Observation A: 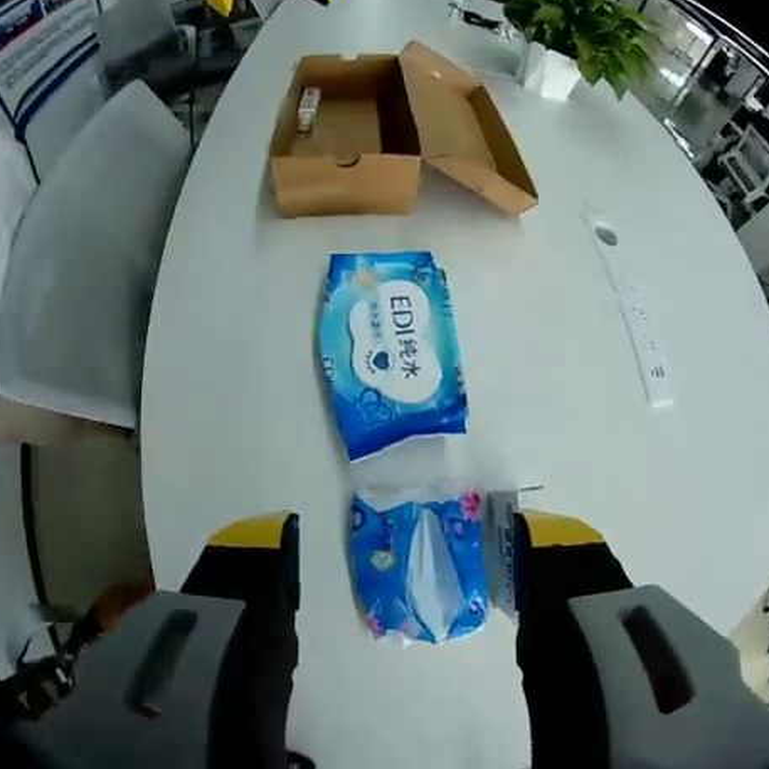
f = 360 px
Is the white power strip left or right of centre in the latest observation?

right

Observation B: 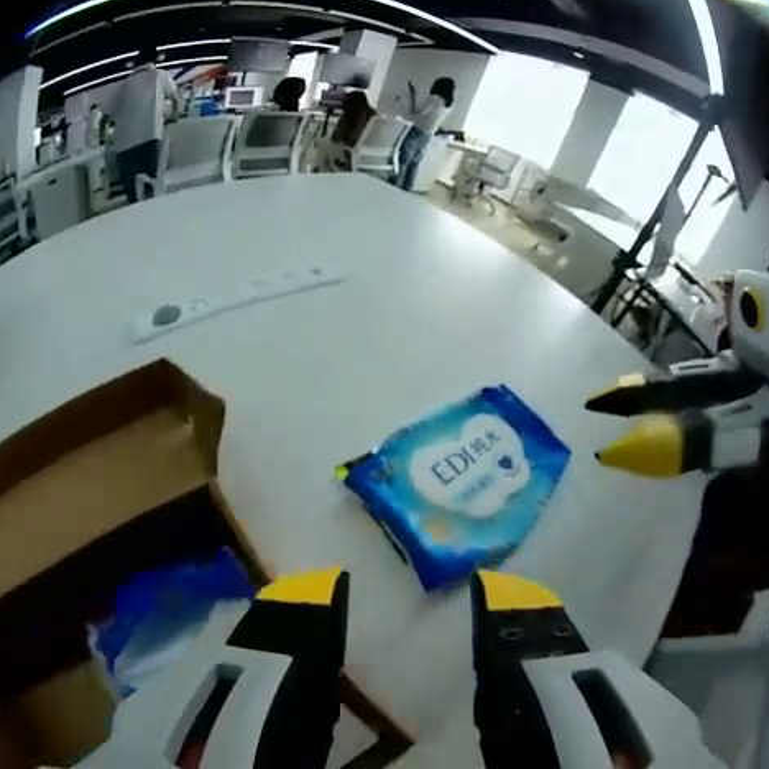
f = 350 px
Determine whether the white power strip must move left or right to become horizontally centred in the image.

right

